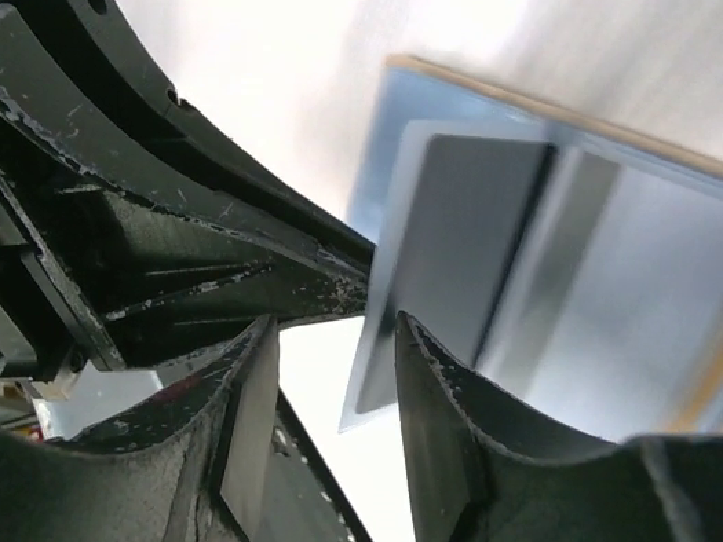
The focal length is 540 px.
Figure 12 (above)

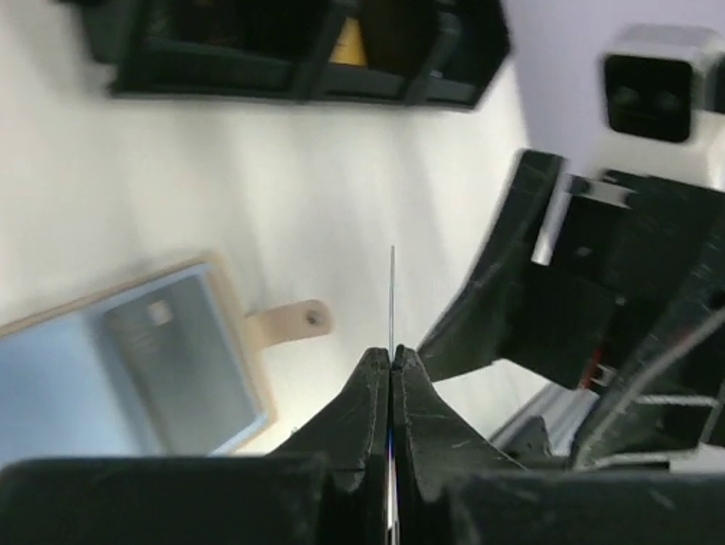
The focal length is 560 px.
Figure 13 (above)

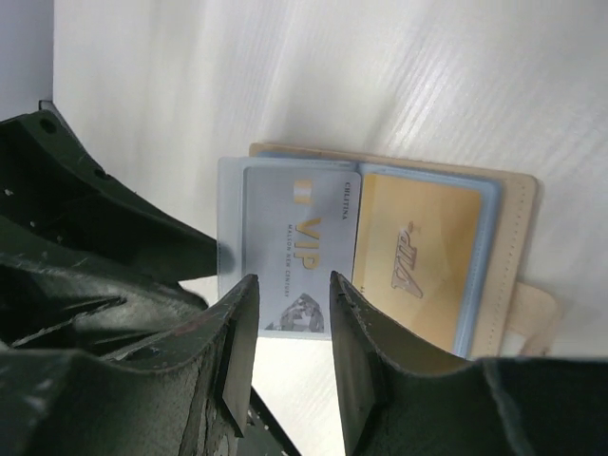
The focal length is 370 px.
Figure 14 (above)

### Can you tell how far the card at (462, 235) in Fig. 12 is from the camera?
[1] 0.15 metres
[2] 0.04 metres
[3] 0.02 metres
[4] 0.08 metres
1

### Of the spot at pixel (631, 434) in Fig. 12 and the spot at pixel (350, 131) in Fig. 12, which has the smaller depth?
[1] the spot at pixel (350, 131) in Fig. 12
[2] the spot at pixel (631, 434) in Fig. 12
2

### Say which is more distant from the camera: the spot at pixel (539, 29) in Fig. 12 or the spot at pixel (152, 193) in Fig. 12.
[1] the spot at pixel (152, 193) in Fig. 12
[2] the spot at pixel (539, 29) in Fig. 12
2

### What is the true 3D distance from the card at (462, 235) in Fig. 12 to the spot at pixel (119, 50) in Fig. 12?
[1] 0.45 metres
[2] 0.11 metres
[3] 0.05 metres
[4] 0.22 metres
2

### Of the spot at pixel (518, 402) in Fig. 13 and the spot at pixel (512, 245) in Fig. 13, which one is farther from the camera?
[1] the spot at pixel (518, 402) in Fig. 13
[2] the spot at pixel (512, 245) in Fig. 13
1

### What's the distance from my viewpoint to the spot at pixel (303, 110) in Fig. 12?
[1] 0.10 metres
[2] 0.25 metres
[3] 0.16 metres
2

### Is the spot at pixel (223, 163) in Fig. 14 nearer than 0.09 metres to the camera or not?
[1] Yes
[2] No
2

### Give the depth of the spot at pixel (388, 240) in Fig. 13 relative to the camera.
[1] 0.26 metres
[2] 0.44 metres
2

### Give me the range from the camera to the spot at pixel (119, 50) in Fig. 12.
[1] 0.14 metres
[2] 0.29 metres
1

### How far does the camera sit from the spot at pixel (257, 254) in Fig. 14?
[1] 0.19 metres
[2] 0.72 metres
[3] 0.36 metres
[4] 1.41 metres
1

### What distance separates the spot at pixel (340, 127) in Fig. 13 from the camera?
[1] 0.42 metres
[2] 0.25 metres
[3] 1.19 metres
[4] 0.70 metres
1

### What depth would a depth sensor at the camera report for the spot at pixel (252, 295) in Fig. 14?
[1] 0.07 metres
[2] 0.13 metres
2

